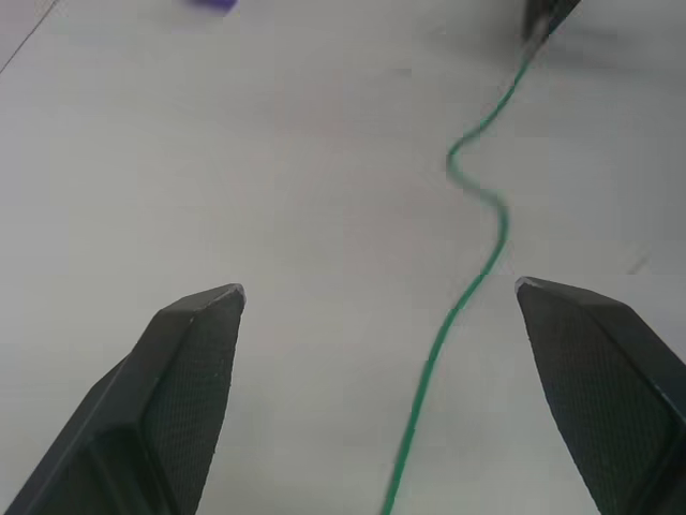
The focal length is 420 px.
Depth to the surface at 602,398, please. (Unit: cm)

Close to 6.8 centimeters.

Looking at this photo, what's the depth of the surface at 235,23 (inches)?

Close to 10.5 inches.

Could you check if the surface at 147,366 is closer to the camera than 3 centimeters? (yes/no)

no

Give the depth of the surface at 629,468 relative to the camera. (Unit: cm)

The surface at 629,468 sits about 6.3 centimeters away.

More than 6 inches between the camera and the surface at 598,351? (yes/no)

no

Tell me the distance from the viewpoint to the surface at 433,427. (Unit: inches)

It's roughly 5.7 inches from the lens.

